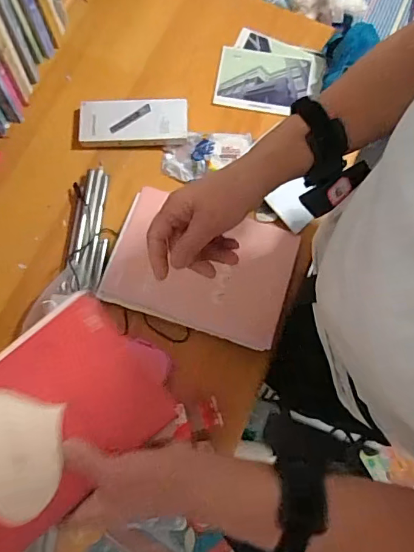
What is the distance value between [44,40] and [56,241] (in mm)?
292

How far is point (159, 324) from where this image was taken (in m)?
0.70

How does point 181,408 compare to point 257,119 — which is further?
point 257,119

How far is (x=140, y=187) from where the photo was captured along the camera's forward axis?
755 millimetres

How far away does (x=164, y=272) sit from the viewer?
47.2 cm

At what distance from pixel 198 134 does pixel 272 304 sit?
0.970 ft

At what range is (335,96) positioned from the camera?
45.4cm

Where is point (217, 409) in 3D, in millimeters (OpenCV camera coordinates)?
(13, 189, 676)

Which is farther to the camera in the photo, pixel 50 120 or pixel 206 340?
pixel 50 120

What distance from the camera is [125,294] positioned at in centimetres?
68.6

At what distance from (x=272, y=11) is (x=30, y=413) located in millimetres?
775

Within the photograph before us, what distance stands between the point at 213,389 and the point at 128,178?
35.5 centimetres

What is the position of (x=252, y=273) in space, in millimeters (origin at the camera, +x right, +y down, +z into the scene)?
(68, -5, 721)

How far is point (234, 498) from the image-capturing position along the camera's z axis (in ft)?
1.25

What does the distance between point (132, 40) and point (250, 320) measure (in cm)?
52.2

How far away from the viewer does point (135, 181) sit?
29.72 inches

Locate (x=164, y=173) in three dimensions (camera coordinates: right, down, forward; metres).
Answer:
(-0.070, -0.166, 0.757)

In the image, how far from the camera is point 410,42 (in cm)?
42.7

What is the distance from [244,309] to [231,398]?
13.1cm

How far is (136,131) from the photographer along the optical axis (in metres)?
0.74
